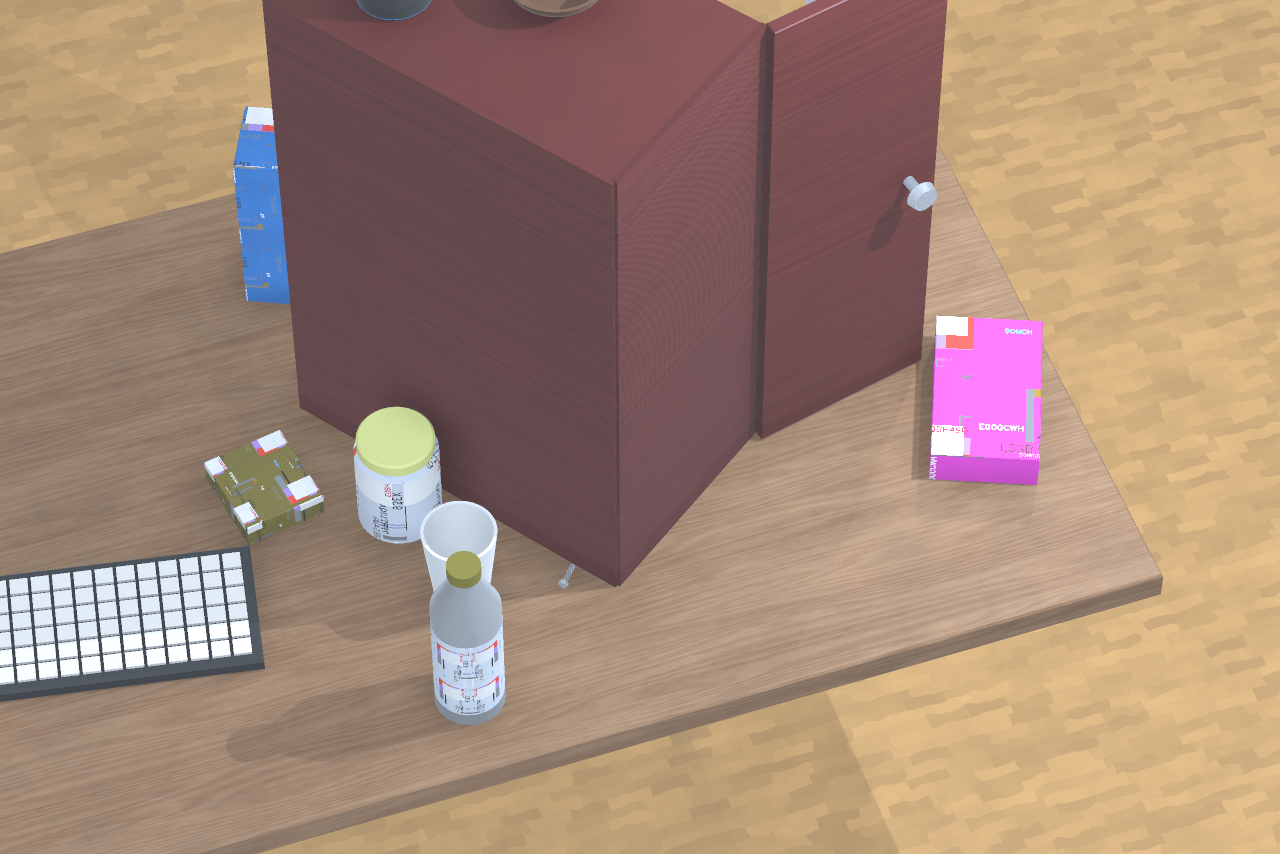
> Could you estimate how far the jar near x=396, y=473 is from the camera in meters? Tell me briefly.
It's 4.13m away.
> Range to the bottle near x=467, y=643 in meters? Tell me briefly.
Maybe 3.99m.
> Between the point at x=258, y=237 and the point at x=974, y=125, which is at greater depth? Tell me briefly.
The point at x=974, y=125, by depth.
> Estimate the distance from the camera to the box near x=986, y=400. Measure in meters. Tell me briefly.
It's roughly 4.27m from the lens.
